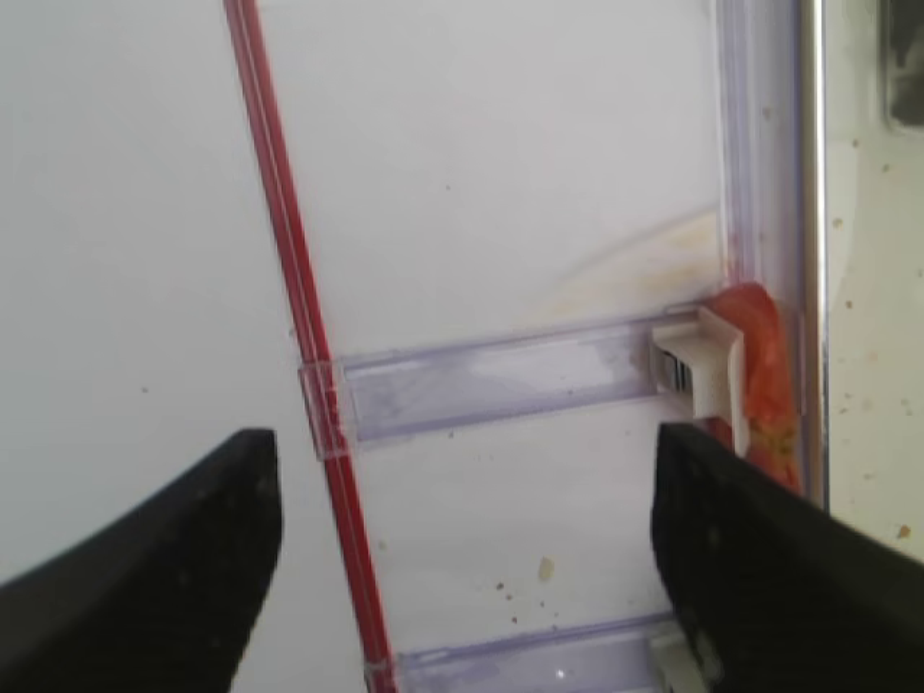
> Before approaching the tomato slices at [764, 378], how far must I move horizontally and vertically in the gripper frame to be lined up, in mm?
right by 93, down by 30
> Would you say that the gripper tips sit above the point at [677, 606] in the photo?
yes
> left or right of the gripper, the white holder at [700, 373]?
right
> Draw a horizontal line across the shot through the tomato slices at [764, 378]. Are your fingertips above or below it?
below
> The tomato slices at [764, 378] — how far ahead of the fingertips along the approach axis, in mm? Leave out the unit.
95
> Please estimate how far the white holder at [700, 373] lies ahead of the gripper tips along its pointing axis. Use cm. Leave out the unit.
10.5
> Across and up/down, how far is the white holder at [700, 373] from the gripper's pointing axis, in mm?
right by 77, down by 33
